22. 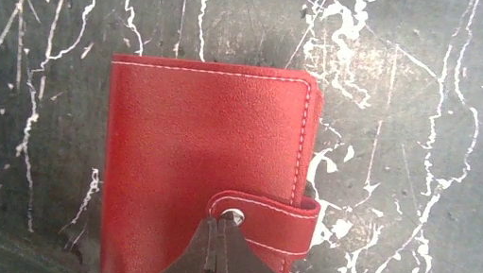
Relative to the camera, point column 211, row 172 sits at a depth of 14.7 cm.
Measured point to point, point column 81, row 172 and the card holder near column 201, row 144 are 5.7 cm apart.
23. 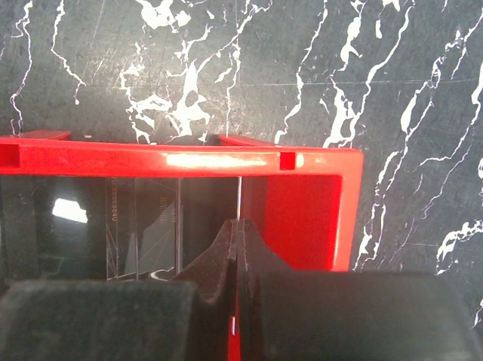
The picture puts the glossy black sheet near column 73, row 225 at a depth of 17.4 cm.
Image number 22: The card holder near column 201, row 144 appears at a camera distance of 14.6 cm.
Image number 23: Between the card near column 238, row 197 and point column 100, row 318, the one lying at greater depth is the card near column 238, row 197.
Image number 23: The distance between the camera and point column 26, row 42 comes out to 15.2 cm.
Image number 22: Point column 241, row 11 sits 15.5 cm from the camera.
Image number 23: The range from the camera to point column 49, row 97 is 16.0 cm.
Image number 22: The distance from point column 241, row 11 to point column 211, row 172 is 6.0 cm.
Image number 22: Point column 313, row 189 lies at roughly 16.3 cm from the camera.
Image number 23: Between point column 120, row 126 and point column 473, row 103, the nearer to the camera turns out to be point column 120, row 126.
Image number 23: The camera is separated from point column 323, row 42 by 20.4 cm.
